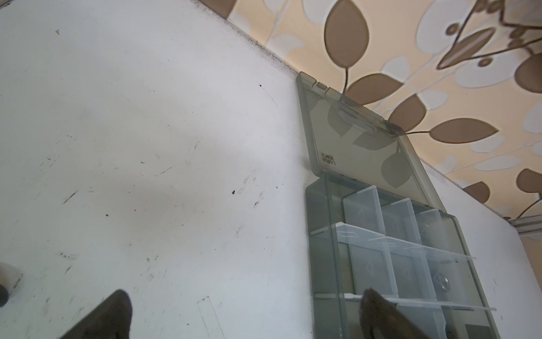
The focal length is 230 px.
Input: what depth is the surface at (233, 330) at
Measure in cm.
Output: 21.0
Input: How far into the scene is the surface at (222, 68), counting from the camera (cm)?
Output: 33.7
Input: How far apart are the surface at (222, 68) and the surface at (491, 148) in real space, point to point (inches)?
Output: 24.0
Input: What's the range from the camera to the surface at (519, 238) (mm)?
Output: 710
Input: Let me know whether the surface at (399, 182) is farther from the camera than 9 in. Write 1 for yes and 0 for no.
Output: 1
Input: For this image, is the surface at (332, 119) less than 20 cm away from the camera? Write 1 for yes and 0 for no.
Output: 0
